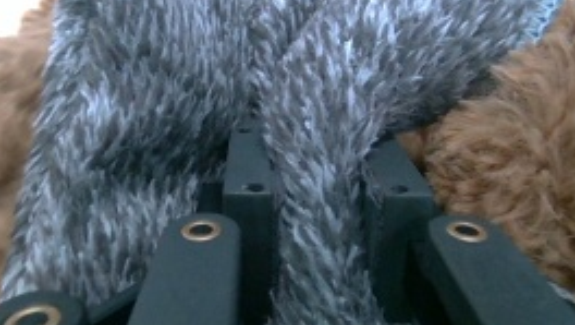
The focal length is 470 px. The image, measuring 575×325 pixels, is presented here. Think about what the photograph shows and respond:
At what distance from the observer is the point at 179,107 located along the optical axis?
3.91 inches

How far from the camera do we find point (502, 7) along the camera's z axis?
101 mm

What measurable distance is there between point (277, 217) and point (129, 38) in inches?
1.87

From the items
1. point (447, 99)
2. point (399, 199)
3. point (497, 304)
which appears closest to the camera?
point (497, 304)

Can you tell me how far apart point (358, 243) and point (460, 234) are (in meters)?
0.018

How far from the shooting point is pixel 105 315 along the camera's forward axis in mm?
72

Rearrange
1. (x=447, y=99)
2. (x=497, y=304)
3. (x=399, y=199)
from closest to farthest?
(x=497, y=304)
(x=399, y=199)
(x=447, y=99)

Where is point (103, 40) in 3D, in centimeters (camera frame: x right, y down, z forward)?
(-3.7, -2.5, 9.4)

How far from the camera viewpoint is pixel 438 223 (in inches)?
3.00

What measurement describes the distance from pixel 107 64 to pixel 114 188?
0.025 metres

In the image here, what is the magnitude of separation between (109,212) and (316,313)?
0.047 metres

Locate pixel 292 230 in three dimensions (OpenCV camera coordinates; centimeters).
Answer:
(0.1, 1.2, 8.6)

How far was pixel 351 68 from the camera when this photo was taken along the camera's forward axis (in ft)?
0.315

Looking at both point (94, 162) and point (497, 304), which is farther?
point (94, 162)

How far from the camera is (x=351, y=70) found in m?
0.096

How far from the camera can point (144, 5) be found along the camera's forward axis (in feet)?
0.319

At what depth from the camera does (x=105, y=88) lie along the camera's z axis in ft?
0.310

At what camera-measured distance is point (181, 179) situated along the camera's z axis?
10.3 centimetres

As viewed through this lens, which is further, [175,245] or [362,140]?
[362,140]

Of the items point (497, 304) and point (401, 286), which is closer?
point (497, 304)

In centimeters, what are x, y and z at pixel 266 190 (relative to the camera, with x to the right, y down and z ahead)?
(-0.4, 0.5, 8.2)

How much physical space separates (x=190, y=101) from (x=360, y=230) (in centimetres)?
4.4
